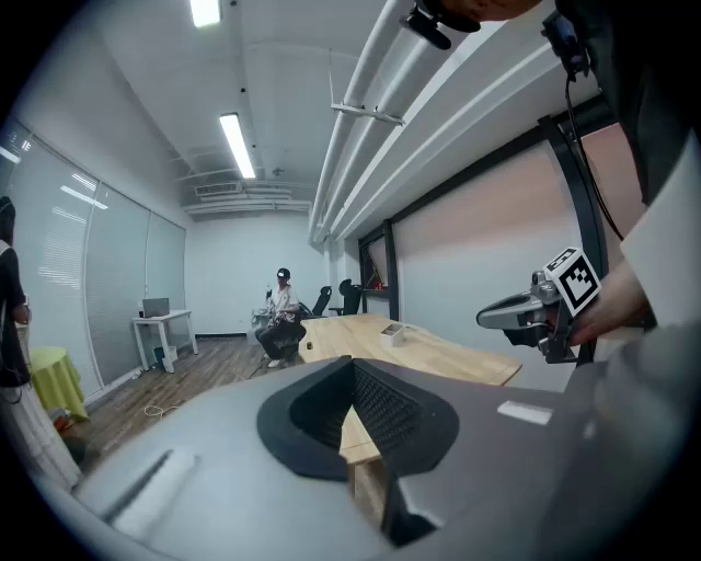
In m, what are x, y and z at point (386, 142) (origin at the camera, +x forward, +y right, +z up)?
(1.005, 0.273, 1.001)

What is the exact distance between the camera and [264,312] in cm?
280.6

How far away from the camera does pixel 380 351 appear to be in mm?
769

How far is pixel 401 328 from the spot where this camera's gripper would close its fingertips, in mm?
860

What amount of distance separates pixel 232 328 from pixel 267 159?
11.184 ft

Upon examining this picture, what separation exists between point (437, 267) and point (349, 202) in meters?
1.280

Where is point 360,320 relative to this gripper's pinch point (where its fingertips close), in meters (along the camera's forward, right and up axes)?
(1.331, 0.097, -0.325)

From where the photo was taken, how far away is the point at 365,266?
9.163 ft

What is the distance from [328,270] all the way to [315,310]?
3.205 feet

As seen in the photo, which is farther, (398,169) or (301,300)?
(301,300)

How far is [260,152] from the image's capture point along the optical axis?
7.274ft

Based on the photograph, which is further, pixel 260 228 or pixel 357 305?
pixel 260 228

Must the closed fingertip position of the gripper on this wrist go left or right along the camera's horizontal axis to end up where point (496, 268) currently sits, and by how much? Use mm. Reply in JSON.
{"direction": "right", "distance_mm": 913}

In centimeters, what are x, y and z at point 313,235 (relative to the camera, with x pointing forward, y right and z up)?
(318.0, -70.1, 85.8)

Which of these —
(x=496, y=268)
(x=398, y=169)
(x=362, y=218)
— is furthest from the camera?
(x=362, y=218)

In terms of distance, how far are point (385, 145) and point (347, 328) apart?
1.425 m

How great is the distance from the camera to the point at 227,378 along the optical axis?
5.184 ft

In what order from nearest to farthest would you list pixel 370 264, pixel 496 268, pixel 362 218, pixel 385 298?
pixel 496 268 < pixel 362 218 < pixel 385 298 < pixel 370 264

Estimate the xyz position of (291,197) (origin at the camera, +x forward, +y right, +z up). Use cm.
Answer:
(323.0, -122.4, 172.4)

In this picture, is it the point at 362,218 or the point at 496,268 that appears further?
the point at 362,218

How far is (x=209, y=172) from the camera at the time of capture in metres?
2.002

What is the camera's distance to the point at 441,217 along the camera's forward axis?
1.224m

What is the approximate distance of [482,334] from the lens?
0.927 meters

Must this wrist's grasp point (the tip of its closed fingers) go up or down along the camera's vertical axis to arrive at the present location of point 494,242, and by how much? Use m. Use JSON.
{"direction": "up", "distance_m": 0.277}

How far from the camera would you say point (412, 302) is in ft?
5.542

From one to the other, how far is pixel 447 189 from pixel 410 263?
0.818m

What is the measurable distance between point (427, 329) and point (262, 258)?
3321mm
